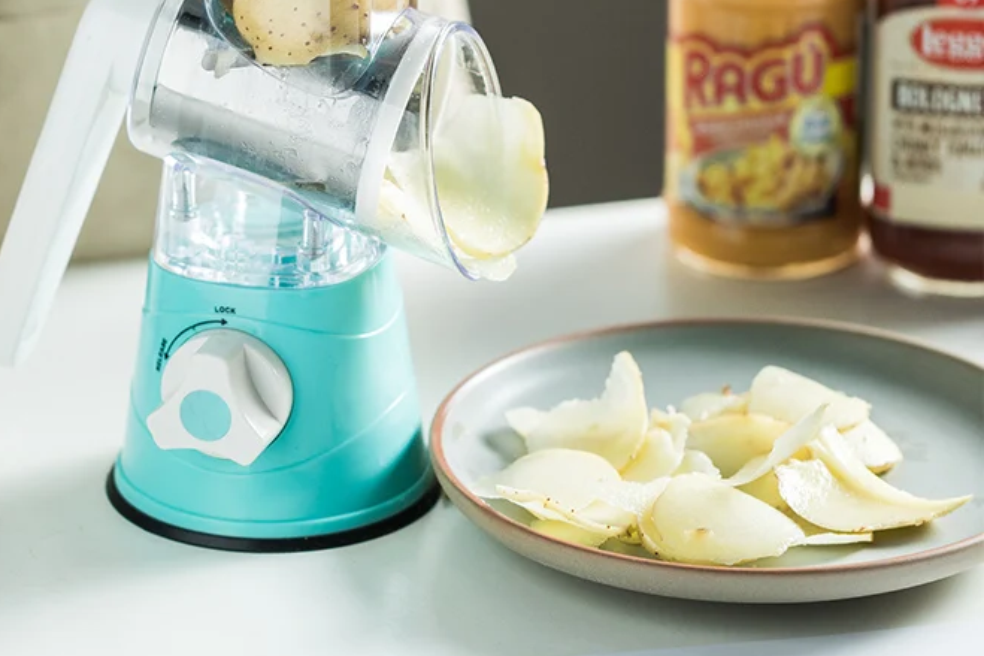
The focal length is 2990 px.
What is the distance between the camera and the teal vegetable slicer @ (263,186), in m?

1.001 m

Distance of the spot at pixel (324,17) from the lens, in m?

0.966 m

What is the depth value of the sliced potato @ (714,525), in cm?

98.2 cm

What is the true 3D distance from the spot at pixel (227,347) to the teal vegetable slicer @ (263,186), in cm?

5.7 cm

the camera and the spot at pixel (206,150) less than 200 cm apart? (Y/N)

Y

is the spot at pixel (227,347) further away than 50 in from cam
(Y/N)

N

